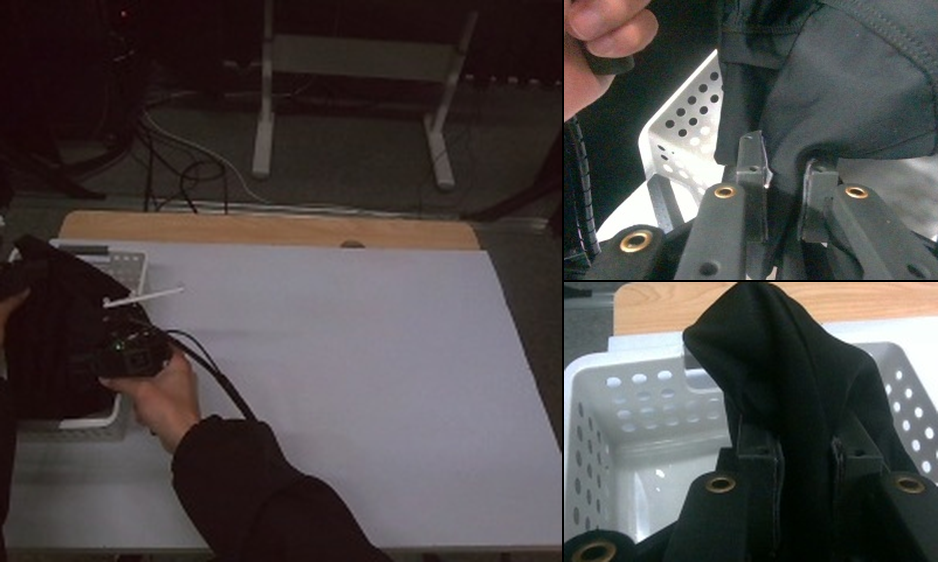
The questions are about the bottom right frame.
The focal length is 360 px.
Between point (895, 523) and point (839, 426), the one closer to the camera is point (895, 523).
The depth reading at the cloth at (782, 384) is ninety millimetres.
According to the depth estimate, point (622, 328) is three hundred fifty-two millimetres from the camera.
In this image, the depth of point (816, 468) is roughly eighty-four millimetres.
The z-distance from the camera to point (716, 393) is two hundred forty-one millimetres.
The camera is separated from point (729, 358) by ninety-nine millimetres.
